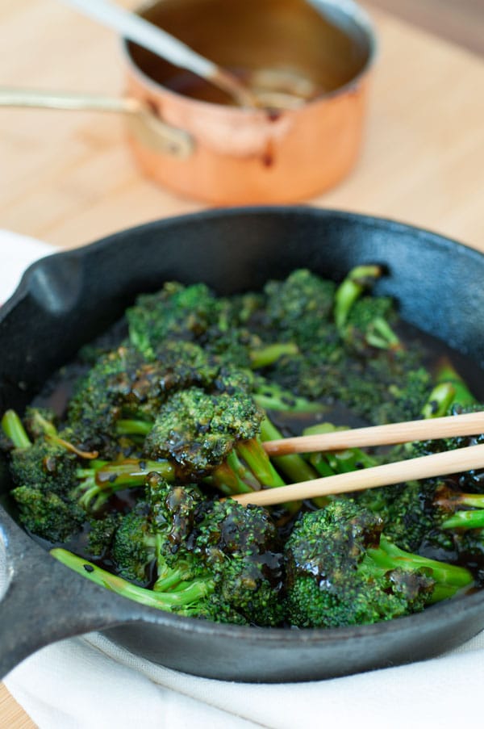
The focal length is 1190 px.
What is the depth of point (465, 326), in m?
0.578
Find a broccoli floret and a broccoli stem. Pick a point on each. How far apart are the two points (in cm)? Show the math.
Broccoli floret: pixel (196, 557), depth ~ 45.9 cm
Broccoli stem: pixel (134, 589), depth ~ 45.9 cm
Difference across the image ~ 2.7 cm
Depth difference = 45.9 - 45.9 = 0.0 cm
Total distance = sqrt(difference across the image**2 + depth difference**2) = sqrt(2.7**2 + 0.0**2) = 2.7 cm
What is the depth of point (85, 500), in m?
0.493
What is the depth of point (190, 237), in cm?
57.9
